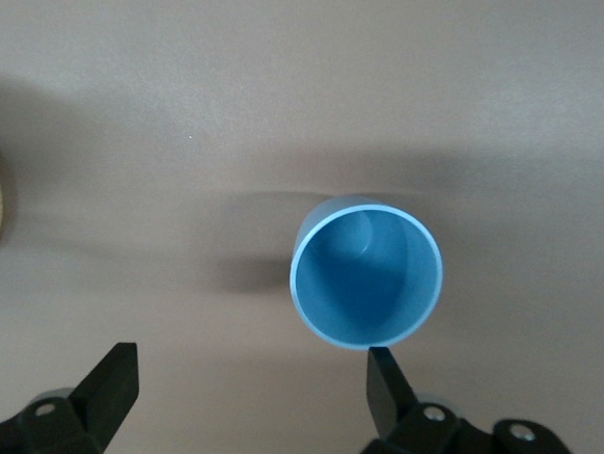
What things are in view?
A blue cup, black gripper fingers, and a pale edge at the left
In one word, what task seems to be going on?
Grasping
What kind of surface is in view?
A plain, light grey-beige surface
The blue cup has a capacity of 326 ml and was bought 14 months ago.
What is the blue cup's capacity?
The blue cup's capacity is 326 ml.
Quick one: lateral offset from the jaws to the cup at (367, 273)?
Right: 7.5 centimeters.
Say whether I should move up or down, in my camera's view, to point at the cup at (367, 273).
Up.
